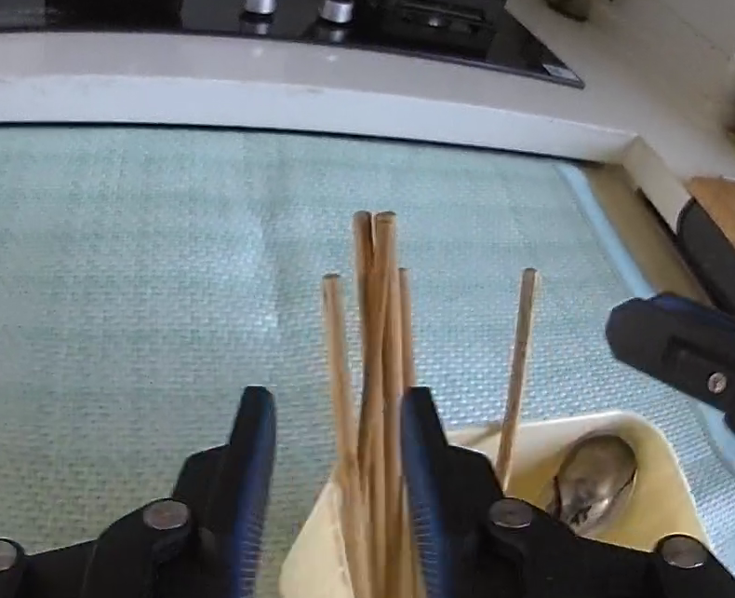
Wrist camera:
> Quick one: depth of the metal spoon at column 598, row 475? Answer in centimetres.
25.1 centimetres.
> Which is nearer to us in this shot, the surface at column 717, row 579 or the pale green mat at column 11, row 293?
The surface at column 717, row 579.
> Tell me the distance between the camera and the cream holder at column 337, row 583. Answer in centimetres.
17.1 centimetres.
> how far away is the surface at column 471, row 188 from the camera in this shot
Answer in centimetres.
55.0 centimetres.
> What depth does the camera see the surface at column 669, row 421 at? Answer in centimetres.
41.9 centimetres.
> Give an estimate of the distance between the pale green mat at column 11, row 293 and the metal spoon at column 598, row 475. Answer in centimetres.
37.2 centimetres.
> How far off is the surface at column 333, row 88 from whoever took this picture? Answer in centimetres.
50.9 centimetres.
